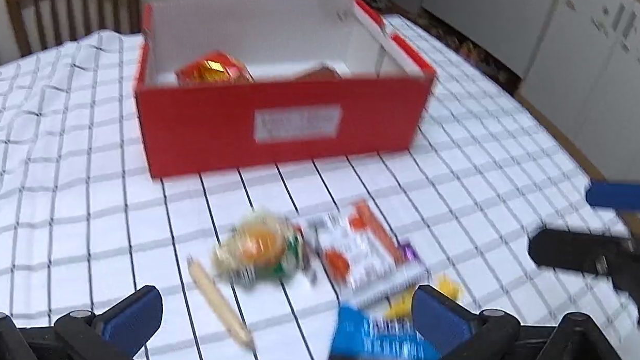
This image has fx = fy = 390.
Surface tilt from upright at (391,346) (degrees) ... 73°
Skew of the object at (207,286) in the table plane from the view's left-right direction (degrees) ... 50°
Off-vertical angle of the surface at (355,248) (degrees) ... 80°
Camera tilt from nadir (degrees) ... 45°
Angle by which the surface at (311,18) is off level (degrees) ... 84°
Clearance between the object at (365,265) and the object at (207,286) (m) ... 0.070 m
